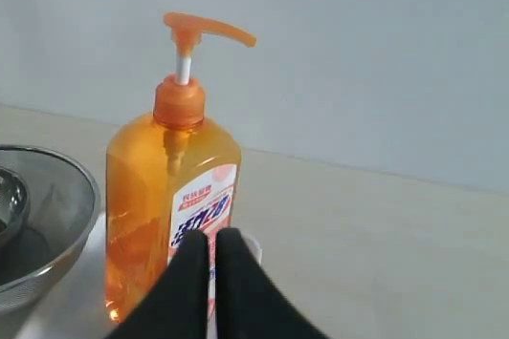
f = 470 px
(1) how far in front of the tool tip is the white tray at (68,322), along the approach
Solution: Approximately 0.252 m.
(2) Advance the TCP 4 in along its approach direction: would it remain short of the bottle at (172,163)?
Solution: Yes.
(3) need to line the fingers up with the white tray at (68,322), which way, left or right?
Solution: Left.
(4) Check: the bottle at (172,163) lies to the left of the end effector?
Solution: Yes.
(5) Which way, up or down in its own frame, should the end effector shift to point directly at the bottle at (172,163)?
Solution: Down.
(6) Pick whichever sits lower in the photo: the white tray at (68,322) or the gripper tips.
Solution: The white tray at (68,322).
